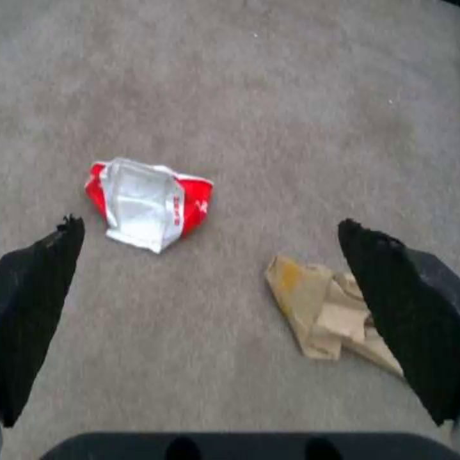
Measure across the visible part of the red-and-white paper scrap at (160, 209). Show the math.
Real span ~ 14.1 cm
Opposite edges: (85, 186), (202, 222)
Apparent span = sqrt((202 - 85)**2 + (222 - 186)**2) = 122 px
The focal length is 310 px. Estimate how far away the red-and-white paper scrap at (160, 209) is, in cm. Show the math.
Depth = focal length * real span / apparent span = 310 * 14.1 / 122 = 35.8 cm
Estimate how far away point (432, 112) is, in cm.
58.2
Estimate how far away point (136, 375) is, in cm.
30.2
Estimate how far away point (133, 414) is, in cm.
28.6
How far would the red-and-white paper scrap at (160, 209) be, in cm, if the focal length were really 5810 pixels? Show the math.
Depth = focal length * real span / apparent span = 5810 * 14.1 / 122 = 671.5 cm
